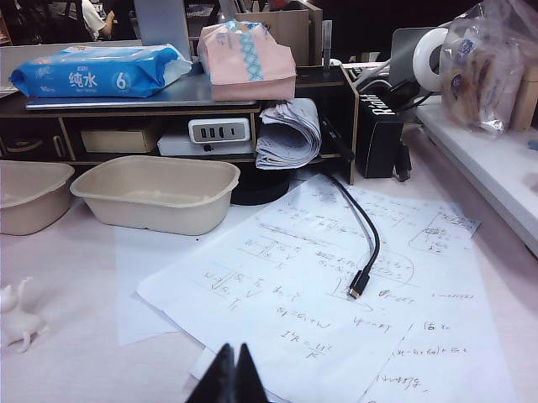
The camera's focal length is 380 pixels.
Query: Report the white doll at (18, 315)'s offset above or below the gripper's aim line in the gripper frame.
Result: down 15.3 centimeters
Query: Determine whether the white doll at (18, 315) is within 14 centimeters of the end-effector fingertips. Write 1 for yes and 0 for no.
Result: 0
